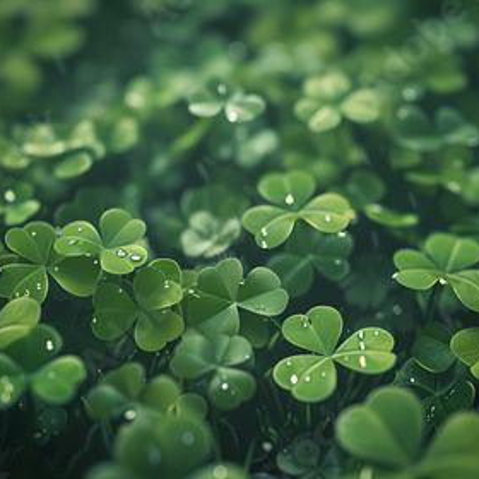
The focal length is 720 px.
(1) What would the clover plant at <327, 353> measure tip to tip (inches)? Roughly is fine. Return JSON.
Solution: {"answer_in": 1}
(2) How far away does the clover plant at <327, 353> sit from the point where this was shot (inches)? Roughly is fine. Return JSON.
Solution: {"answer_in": 6}
